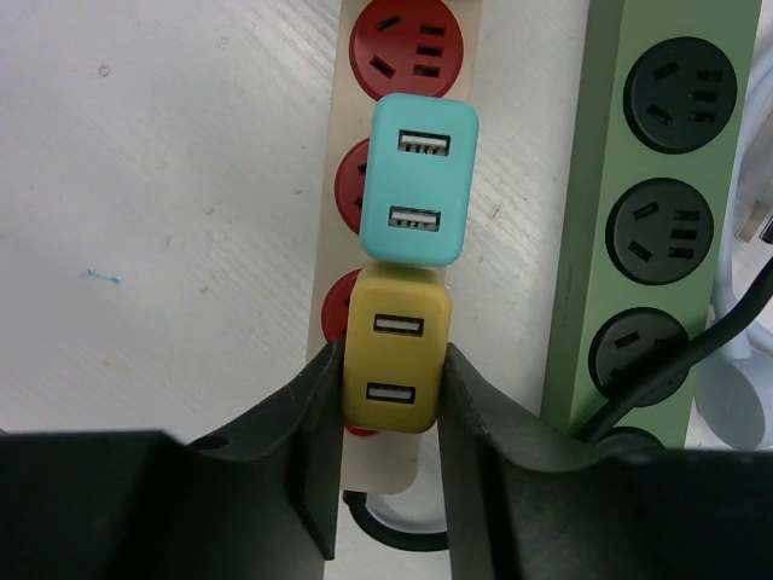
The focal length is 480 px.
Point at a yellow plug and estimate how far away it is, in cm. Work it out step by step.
Position in the image: (394, 351)
Edges: (345, 342), (445, 355)
Span in pixels = sqrt((445 - 345)**2 + (355 - 342)**2) = 101 px
Actual span ~ 2.6 cm
Depth = focal length * actual span / span in pixels = 480 * 2.6 / 101 = 12.4 cm
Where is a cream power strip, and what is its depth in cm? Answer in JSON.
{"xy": [405, 48], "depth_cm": 15.1}
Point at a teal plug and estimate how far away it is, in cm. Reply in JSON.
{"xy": [419, 181], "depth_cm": 11.5}
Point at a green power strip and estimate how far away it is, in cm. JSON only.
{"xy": [646, 206], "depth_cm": 16.1}
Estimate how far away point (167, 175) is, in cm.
18.6
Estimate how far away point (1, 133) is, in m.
0.183
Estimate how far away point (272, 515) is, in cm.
5.4
